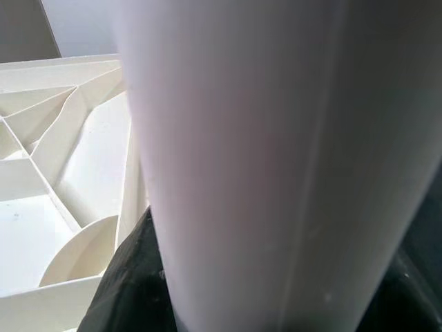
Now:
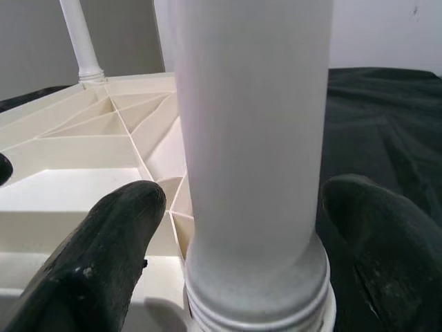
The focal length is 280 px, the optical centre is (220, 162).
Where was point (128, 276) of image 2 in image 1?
on the gripper
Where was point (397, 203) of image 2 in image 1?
on the gripper
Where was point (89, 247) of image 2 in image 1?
on the gripper
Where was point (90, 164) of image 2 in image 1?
out of view
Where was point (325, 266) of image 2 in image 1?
out of view
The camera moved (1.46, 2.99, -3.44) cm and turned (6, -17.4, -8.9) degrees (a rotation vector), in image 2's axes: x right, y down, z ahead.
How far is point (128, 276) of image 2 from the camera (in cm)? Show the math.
Same point in image 1: it moves with the camera, so can't triangulate
Depth by eye ≈ 6.9 cm
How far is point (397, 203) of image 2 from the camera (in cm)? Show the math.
Same point in image 1: it moves with the camera, so can't triangulate
Depth by eye ≈ 6.8 cm
